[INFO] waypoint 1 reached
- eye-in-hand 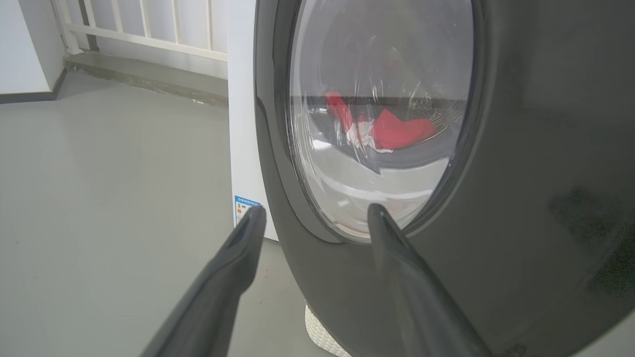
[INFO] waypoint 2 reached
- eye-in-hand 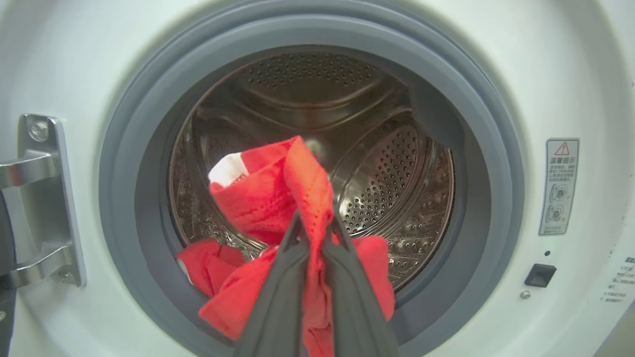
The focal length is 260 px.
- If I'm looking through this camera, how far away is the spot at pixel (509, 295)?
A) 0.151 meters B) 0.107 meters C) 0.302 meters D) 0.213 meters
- D
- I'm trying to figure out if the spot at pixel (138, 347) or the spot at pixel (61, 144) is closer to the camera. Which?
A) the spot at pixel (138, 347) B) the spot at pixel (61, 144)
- B
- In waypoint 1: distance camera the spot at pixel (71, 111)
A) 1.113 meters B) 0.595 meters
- A
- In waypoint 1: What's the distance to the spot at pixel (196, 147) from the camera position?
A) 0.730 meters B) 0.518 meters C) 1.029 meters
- C
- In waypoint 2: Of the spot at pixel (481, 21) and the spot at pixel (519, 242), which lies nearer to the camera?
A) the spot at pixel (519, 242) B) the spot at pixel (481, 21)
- B
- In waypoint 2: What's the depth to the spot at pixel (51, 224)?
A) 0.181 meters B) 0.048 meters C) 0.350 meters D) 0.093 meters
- A
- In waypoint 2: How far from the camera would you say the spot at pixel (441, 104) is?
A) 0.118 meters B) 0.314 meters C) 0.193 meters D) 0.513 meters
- C
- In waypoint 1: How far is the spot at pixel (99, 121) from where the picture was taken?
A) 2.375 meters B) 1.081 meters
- B
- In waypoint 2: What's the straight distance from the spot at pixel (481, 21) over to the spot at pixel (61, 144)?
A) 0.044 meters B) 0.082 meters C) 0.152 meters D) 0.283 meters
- D
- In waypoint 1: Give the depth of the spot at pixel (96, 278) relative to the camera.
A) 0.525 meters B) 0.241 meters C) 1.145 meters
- A
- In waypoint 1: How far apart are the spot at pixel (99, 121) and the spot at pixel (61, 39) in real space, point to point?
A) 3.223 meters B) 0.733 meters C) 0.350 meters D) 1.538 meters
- B
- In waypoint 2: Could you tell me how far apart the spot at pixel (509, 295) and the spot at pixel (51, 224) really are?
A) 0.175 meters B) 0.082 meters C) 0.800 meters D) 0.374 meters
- D
